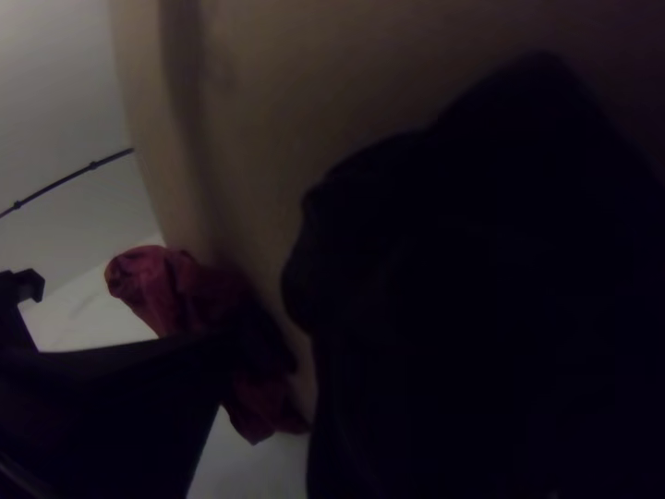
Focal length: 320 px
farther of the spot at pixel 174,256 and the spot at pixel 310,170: the spot at pixel 174,256
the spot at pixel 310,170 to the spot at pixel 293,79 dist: 4.9 cm
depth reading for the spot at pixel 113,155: 87.9 cm
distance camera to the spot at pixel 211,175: 24.3 cm
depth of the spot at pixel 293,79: 14.2 cm
